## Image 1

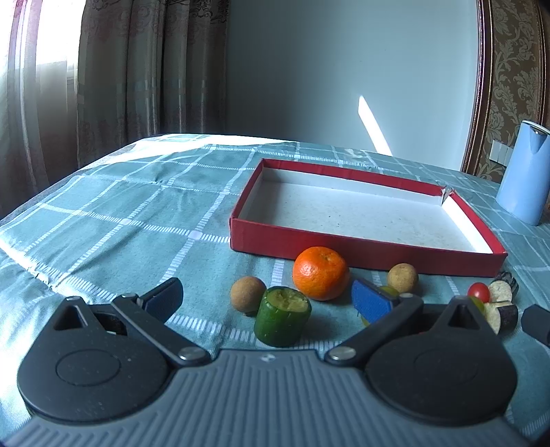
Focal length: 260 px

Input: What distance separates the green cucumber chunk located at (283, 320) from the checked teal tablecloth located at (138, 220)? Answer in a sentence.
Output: The actual distance between the green cucumber chunk located at (283, 320) and the checked teal tablecloth located at (138, 220) is close to 0.20 m.
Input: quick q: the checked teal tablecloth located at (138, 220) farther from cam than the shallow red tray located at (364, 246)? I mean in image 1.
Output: Yep.
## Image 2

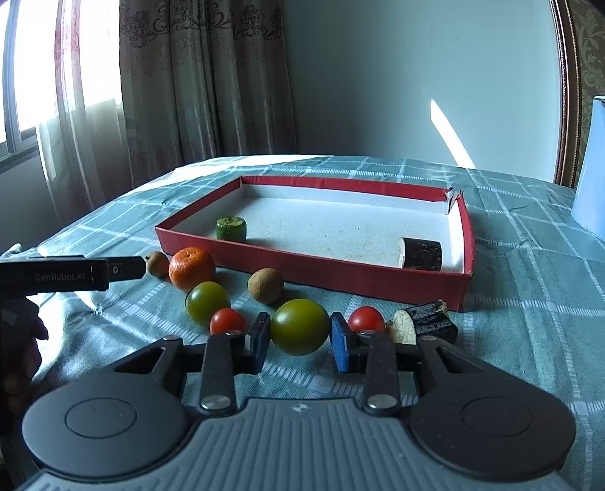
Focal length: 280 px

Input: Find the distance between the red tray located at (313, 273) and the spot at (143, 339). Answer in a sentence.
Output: The distance separating the red tray located at (313, 273) and the spot at (143, 339) is roughly 0.14 m.
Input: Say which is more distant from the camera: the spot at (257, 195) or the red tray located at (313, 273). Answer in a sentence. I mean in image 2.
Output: In terms of distance to the camera, between the spot at (257, 195) and the red tray located at (313, 273) the larger belongs to the spot at (257, 195).
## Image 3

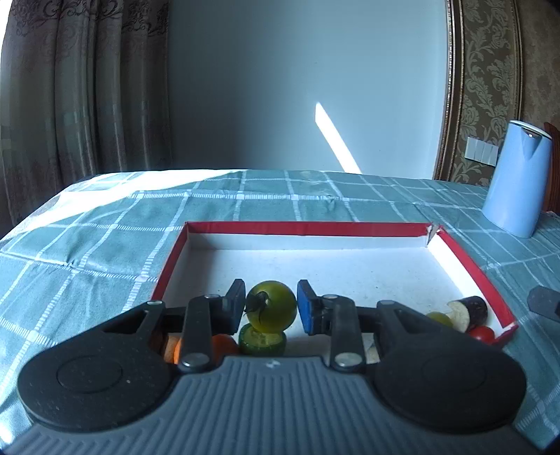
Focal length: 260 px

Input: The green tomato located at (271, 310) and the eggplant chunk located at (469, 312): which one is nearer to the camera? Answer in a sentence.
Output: Between the eggplant chunk located at (469, 312) and the green tomato located at (271, 310), the nearer to the camera turns out to be the green tomato.
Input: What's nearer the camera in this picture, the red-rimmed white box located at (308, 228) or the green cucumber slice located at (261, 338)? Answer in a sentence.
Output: Between the red-rimmed white box located at (308, 228) and the green cucumber slice located at (261, 338), the one closer to the camera is the green cucumber slice.
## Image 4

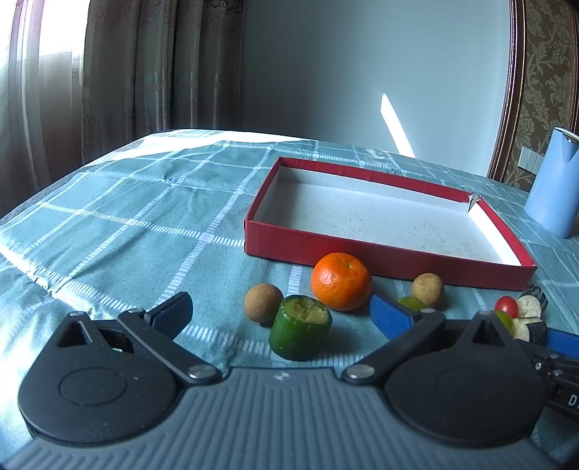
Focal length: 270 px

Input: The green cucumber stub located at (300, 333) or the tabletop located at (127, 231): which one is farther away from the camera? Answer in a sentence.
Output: Depth comparison of the green cucumber stub located at (300, 333) and the tabletop located at (127, 231): the farther is the tabletop.
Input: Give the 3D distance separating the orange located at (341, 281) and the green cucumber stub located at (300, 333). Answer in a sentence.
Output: The segment joining the orange located at (341, 281) and the green cucumber stub located at (300, 333) has a length of 0.05 m.
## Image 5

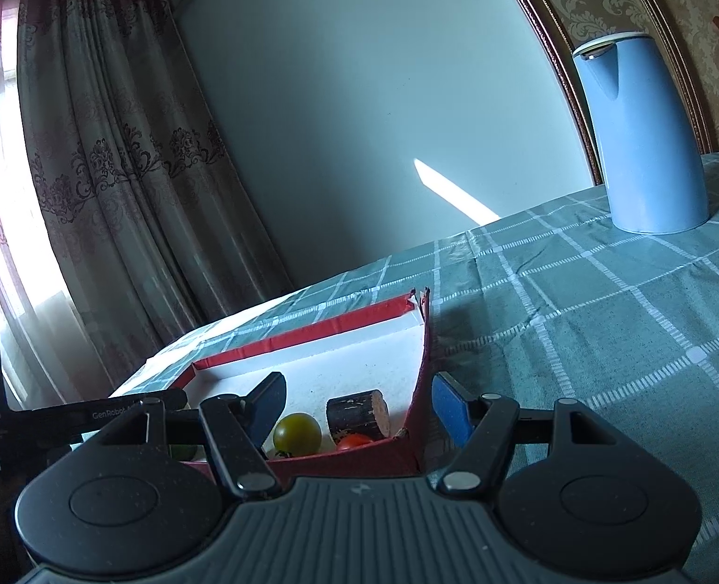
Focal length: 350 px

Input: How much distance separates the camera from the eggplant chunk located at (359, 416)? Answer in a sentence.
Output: The camera is separated from the eggplant chunk located at (359, 416) by 0.20 m.
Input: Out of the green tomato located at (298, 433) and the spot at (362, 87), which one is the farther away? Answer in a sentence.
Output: Of the green tomato located at (298, 433) and the spot at (362, 87), the camera is farther from the spot at (362, 87).
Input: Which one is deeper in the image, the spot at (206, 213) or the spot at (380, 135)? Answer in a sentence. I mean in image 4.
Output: Of the spot at (380, 135) and the spot at (206, 213), the one sitting further away is the spot at (380, 135).
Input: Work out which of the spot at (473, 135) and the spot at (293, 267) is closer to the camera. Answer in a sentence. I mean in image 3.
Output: Of the spot at (473, 135) and the spot at (293, 267), the camera is closer to the spot at (293, 267).
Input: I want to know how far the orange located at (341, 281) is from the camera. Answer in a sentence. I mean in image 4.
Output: From the lens, the orange located at (341, 281) is about 0.17 m away.
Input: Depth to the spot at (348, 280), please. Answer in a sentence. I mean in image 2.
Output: The camera sees the spot at (348, 280) at a depth of 0.21 m.
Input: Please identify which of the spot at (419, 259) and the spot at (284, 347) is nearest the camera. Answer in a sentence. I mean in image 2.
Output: Measured from the camera, the closer of the spot at (419, 259) and the spot at (284, 347) is the spot at (284, 347).
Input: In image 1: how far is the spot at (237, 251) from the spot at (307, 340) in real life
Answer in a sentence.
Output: The vector from the spot at (307, 340) to the spot at (237, 251) has a length of 0.11 m.
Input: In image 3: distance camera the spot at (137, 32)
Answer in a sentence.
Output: The distance from the camera to the spot at (137, 32) is 0.74 m.
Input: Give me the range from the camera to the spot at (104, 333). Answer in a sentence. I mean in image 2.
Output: From the lens, the spot at (104, 333) is about 0.19 m away.
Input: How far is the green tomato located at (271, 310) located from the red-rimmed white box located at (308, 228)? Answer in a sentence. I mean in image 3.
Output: The red-rimmed white box located at (308, 228) lies at a distance from the green tomato located at (271, 310) of about 0.16 m.
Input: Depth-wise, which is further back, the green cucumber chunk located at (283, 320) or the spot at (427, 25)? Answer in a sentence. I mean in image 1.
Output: Comparing the green cucumber chunk located at (283, 320) with the spot at (427, 25), the object at greater depth is the spot at (427, 25).
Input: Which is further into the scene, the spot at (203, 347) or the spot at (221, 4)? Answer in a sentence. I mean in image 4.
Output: Between the spot at (203, 347) and the spot at (221, 4), the object deeper in the scene is the spot at (221, 4).
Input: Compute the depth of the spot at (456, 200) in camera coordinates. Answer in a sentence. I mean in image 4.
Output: From the lens, the spot at (456, 200) is about 0.34 m away.
